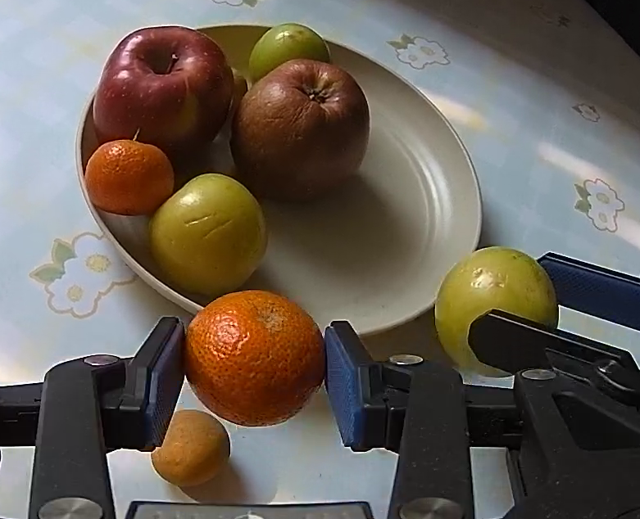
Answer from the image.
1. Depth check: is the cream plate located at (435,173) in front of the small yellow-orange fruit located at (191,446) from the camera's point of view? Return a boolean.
False
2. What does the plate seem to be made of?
The plate seems to be made of glazed ceramic, though it could be plastic.
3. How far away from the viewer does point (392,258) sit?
11.5 inches.
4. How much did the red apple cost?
Can't tell from the photo.
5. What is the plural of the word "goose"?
The plural of "goose" is "geese".
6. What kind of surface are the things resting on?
A table covered with a flowery cloth.
